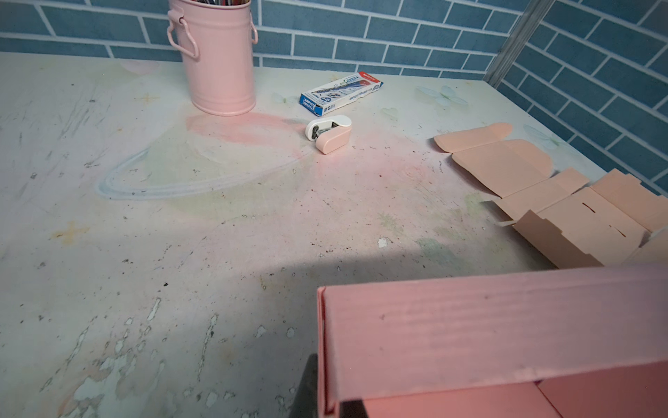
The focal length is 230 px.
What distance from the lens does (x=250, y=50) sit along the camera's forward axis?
317mm

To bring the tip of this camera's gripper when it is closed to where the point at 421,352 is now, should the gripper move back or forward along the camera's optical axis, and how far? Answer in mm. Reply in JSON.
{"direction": "back", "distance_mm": 24}

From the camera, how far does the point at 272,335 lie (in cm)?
18.6

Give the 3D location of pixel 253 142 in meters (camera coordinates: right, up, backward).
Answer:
(-0.098, 0.109, -0.320)

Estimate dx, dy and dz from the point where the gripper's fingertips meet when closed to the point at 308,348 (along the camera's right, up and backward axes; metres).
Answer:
(-0.012, -0.037, -0.091)

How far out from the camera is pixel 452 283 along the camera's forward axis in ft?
0.291

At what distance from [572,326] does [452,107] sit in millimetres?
550

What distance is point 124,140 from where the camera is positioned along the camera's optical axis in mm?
281

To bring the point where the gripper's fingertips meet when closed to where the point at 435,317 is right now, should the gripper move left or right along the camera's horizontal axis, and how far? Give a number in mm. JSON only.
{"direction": "right", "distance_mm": 38}

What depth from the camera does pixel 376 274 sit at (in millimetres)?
234

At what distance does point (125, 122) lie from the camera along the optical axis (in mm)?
300

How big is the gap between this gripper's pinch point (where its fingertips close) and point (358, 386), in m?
0.034

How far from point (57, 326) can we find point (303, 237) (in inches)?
7.62

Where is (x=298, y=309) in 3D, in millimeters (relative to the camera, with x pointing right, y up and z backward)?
(-23, -65, -202)

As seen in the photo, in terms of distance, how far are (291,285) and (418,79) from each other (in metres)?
0.581

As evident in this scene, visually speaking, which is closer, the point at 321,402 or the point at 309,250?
the point at 321,402

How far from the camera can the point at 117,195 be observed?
0.776 ft

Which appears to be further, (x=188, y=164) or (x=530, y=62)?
(x=530, y=62)

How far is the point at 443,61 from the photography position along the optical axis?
614 mm

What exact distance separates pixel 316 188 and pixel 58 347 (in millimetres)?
246

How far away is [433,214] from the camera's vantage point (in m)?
0.300

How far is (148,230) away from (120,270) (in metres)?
0.040

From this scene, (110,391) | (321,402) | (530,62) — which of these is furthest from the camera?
(530,62)

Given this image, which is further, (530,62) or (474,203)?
(530,62)

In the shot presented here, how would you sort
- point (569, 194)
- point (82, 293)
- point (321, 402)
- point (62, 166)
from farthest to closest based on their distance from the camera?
point (569, 194) → point (62, 166) → point (82, 293) → point (321, 402)

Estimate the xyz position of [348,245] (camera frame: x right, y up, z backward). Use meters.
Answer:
(0.025, -0.017, -0.249)

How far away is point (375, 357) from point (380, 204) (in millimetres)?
239
